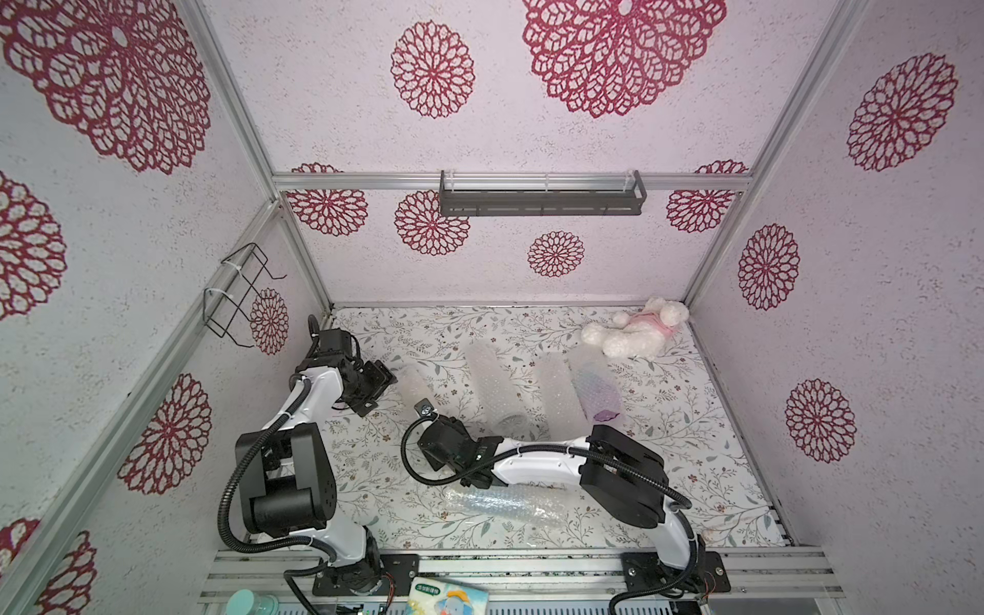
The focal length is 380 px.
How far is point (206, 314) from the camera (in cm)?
70.6
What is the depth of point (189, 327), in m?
0.68
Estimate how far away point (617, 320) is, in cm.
116.3
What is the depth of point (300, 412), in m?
0.52
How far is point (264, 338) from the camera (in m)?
0.95
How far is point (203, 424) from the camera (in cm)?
75.0
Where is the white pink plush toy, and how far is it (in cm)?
(636, 336), 101.0 cm
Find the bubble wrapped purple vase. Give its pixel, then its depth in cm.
(597, 388), 93.0 cm
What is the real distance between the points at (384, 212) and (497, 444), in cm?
71.0
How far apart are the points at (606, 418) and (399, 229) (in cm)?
75.2
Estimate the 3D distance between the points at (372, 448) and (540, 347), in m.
0.54
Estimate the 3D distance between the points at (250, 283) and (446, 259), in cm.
52.1
